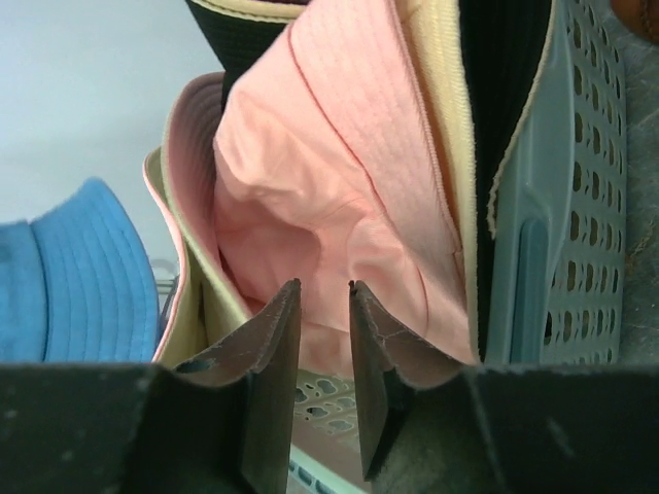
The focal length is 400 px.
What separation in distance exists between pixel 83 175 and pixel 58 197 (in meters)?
0.073

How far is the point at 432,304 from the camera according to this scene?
18.3 cm

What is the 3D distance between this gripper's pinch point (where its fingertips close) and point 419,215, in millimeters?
45

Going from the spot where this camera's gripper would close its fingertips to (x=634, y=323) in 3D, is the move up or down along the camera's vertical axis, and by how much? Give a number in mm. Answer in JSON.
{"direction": "down", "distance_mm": 27}

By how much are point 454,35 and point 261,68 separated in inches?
3.10

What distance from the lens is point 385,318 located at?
10.6cm

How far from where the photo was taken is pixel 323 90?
13.8 cm

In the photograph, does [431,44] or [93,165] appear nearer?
[431,44]

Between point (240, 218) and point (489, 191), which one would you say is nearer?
point (489, 191)

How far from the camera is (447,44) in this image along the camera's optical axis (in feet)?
0.337

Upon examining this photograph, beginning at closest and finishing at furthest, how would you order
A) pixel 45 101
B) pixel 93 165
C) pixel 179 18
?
pixel 179 18, pixel 45 101, pixel 93 165

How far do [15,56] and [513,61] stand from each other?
47.9 cm

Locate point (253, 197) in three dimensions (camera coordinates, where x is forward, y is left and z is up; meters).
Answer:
(0.196, 0.037, 0.025)

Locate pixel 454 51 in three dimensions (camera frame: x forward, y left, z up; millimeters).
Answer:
(103, -32, 51)

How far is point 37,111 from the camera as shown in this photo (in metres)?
0.456

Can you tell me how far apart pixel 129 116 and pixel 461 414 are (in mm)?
550

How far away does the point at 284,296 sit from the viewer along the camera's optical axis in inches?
4.92

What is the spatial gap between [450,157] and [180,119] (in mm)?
125

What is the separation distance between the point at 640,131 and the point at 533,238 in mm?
174

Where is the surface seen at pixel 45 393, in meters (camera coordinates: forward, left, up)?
(0.033, 0.023, -0.012)

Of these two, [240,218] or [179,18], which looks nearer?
[240,218]

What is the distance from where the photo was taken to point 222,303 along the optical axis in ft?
0.545

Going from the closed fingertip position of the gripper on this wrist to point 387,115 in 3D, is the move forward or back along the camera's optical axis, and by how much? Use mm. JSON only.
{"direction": "back", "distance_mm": 22}

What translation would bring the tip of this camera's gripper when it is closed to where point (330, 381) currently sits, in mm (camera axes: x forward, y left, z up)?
(76, -2, -58)

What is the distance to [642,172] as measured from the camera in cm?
23.6

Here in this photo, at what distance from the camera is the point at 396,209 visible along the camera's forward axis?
15.0cm

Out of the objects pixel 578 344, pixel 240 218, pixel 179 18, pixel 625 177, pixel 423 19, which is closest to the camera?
pixel 423 19
